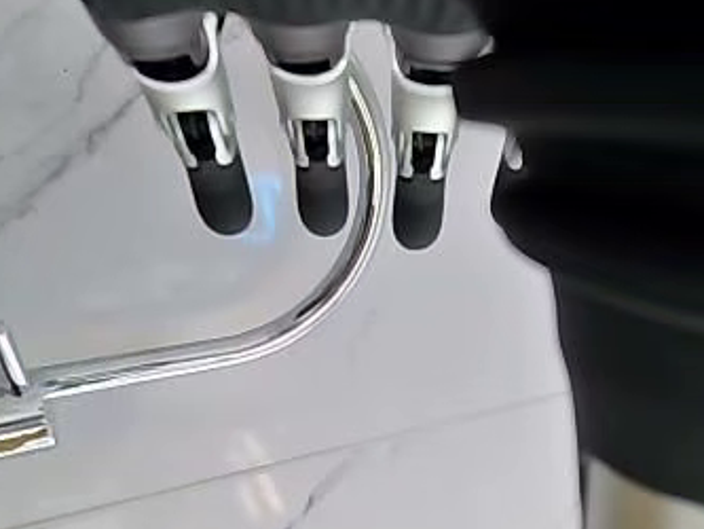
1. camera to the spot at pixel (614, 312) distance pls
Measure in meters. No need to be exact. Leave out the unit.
0.05
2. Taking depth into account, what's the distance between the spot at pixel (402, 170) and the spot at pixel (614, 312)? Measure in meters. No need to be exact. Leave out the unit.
0.12
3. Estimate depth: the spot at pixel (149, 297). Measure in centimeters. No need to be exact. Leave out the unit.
49
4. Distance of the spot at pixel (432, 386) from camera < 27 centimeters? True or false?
false
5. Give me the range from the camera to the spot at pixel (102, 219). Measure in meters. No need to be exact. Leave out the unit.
0.48
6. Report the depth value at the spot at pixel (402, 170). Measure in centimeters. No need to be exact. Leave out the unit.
17
